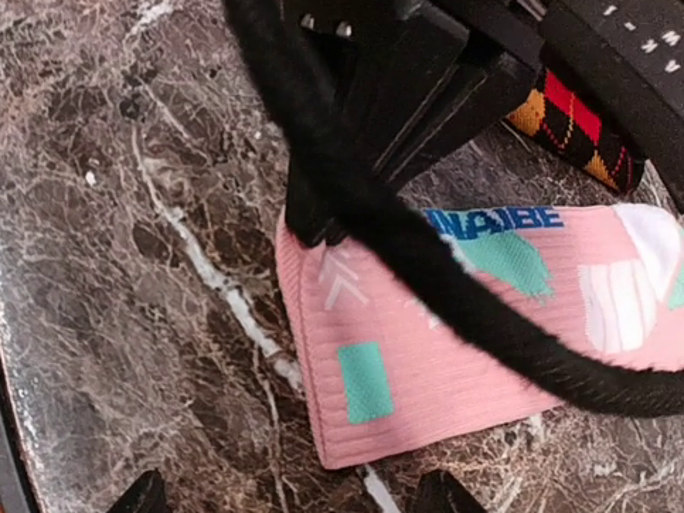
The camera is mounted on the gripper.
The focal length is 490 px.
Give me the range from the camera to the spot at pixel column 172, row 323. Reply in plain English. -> Approximately 0.138 meters.
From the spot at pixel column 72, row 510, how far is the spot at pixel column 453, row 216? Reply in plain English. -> 0.166 meters
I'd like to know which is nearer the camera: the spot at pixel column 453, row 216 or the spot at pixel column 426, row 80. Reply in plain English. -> Going with the spot at pixel column 426, row 80.
